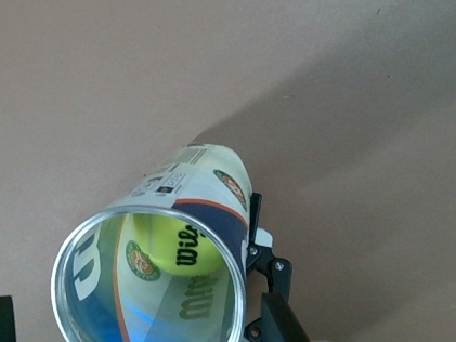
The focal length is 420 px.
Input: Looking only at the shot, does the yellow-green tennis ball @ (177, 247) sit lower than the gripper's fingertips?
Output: No.
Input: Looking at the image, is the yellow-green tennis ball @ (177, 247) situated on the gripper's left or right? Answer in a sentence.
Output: To line up with the yellow-green tennis ball @ (177, 247), the gripper must shift right.
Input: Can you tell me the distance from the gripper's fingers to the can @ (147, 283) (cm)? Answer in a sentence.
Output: The distance from the fingertips to the can @ (147, 283) is 5 cm.
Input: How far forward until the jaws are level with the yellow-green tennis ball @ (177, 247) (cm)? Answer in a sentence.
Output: The fingertips would come level with the yellow-green tennis ball @ (177, 247) after a forward move of 6 cm.
